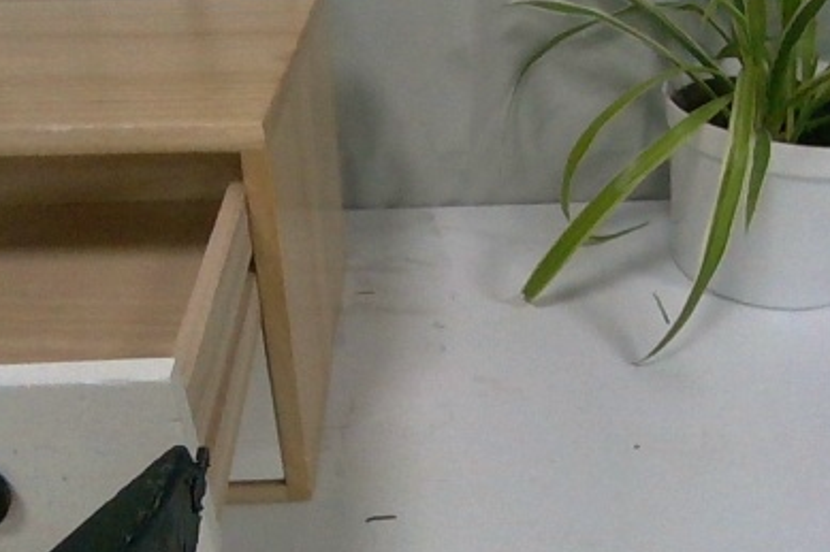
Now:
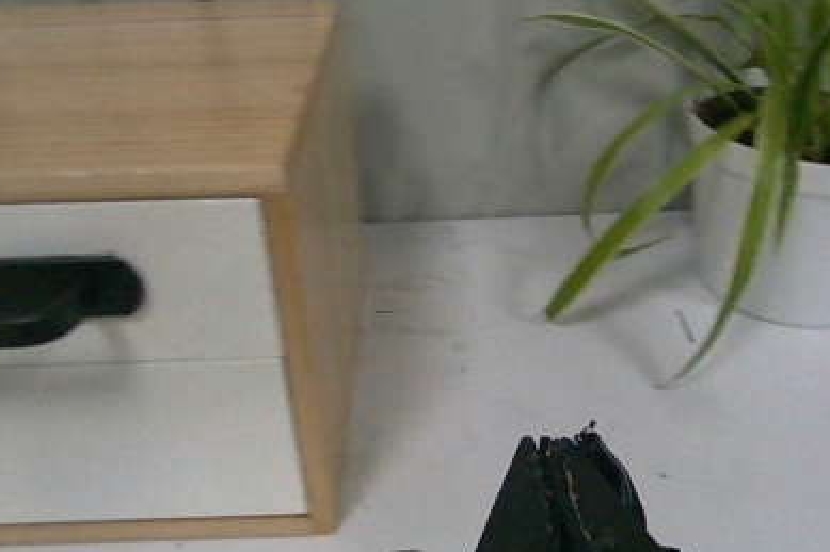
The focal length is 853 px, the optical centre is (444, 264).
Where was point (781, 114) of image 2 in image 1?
[754, 96]
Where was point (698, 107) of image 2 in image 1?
[675, 94]
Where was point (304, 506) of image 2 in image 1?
[281, 472]
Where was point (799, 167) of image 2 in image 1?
[770, 147]
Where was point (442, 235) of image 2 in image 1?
[423, 221]
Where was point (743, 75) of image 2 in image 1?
[719, 64]
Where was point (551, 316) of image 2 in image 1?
[529, 297]
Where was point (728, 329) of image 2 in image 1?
[701, 308]
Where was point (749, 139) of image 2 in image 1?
[724, 122]
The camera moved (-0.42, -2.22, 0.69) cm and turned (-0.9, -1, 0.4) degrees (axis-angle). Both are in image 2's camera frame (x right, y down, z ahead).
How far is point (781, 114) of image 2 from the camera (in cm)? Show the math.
Match in image 1: (754, 96)
Lens distortion: small
Corrected for the turn = (754, 96) rotated by (0.9, 1, -0.4) degrees = (771, 79)
Shift in y = 79 - 114 = -35 px
Pixels from centre = 79 - 264 = -185 px
Depth = (focal length * move down - pixels from centre * move ahead) / shift = (853 * (-2.22) - (-185) * 0.69) / (-35) = (-1893.66 - (-127.65)) / (-35) = -1766.01 / (-35) = 50.5 cm
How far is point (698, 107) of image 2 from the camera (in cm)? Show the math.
Match in image 1: (675, 94)
Lens distortion: small
Corrected for the turn = (675, 94) rotated by (0.9, 1, -0.4) degrees = (691, 77)
Shift in y = 77 - 107 = -30 px
Pixels from centre = 77 - 264 = -187 px
Depth = (focal length * move down - pixels from centre * move ahead) / shift = (853 * (-2.22) - (-187) * 0.69) / (-30) = (-1893.66 - (-129.03)) / (-30) = -1764.63 / (-30) = 58.8 cm
